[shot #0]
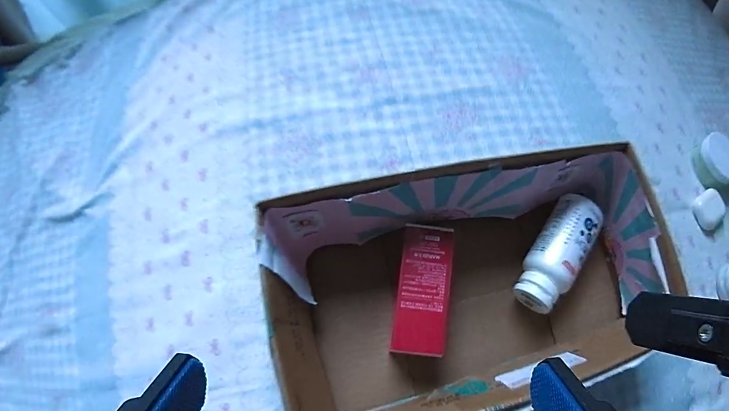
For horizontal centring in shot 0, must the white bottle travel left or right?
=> left
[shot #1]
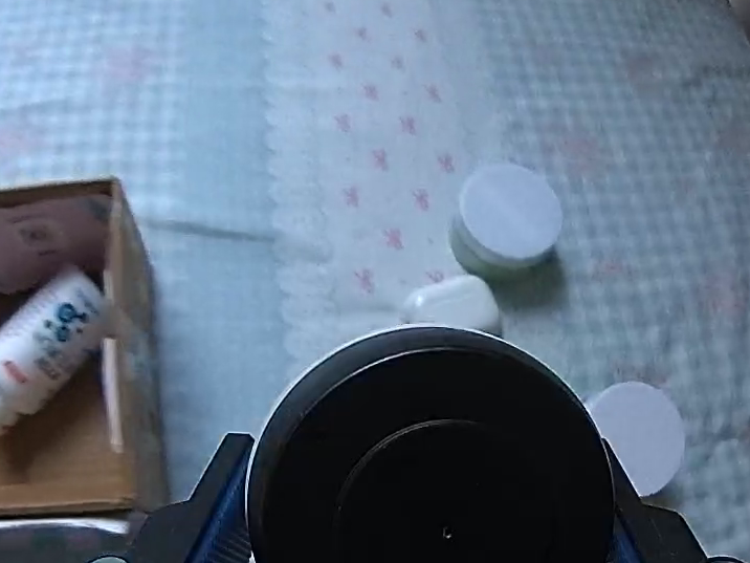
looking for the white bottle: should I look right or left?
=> left
